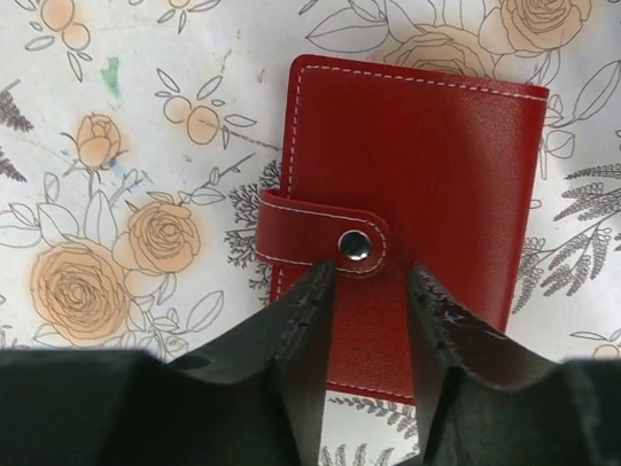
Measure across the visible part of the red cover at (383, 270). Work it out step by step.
Real size ≈ 10.4 cm
Edges: (362, 393), (418, 70)
Size in pixels = √((418 - 362)² + (393 - 70)²) = 328 px
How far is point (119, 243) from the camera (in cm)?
17.6
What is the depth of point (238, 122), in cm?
16.3
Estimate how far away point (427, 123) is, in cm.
14.1
